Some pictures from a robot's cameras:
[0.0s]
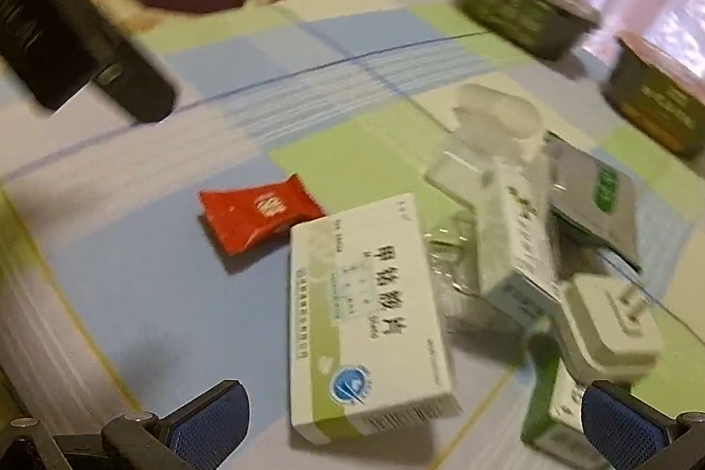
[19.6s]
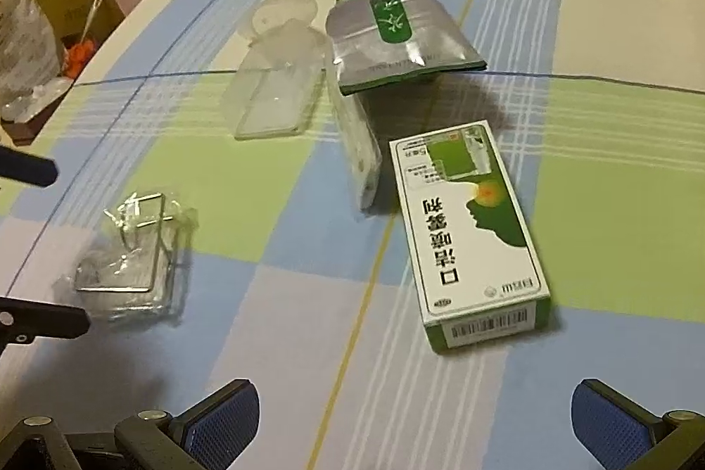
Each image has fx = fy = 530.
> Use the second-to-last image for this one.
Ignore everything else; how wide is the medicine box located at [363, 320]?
7.2 cm
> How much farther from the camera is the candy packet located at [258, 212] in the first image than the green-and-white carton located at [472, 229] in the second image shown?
4.9 cm
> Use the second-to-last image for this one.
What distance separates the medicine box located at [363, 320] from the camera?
23.7 cm
